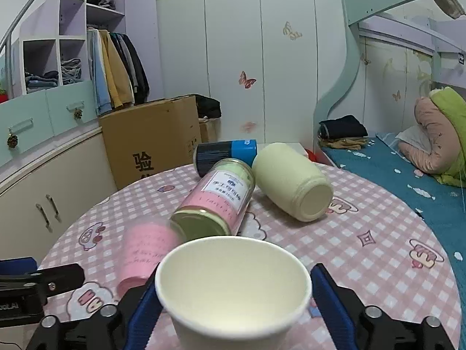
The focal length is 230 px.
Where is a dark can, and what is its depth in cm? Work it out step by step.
Location: (209, 153)
Edge pixels: (193, 162), (256, 149)
Apparent span = √((256 - 193)² + (162 - 149)²) = 64 px
Actual span ≈ 11.1 cm
Distance from the camera = focal length × actual span / apparent span = 230 × 11.1 / 64 = 39.9 cm
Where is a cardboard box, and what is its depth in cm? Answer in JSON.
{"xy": [152, 138], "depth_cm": 95.9}
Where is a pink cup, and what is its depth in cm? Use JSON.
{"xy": [148, 239], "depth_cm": 18.1}
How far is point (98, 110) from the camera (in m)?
1.006
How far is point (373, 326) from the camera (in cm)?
6.2
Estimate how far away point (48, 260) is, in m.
0.237
